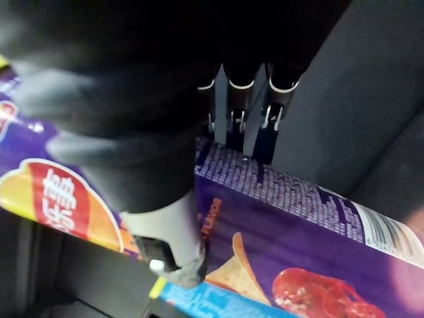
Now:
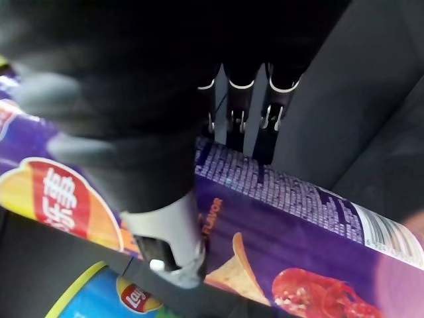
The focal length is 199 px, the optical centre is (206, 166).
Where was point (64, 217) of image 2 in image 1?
moved
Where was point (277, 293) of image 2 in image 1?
moved
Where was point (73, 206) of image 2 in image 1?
moved
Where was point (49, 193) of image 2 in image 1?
moved
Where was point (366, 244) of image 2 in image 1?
moved
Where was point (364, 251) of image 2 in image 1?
moved
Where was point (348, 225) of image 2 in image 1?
on the gripper
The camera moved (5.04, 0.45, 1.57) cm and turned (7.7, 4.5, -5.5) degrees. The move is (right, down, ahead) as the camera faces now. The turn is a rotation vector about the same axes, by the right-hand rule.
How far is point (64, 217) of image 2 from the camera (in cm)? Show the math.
Same point in image 1: it moved, so can't triangulate
Depth ≈ 8.8 cm
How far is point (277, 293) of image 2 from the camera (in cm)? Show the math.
Same point in image 1: it moved, so can't triangulate
Depth ≈ 9.3 cm
